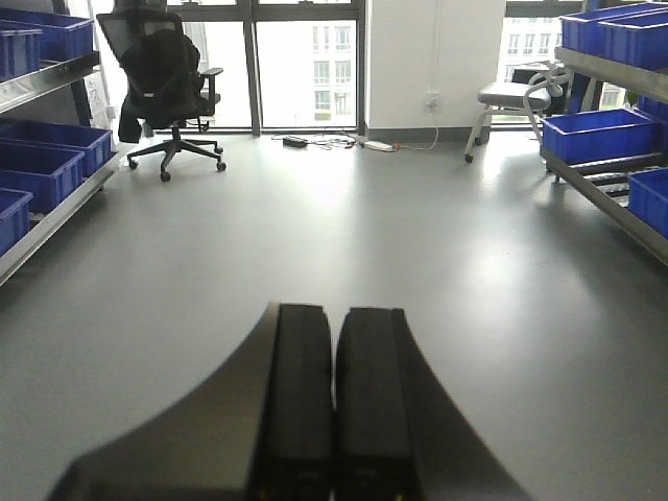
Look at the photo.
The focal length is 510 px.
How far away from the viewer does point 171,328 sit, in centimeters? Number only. 177.1
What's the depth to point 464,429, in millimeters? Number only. 80
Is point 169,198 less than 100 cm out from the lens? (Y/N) N
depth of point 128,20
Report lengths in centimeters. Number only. 292.9
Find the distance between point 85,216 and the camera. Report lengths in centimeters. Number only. 265.5
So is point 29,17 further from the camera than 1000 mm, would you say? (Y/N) Y
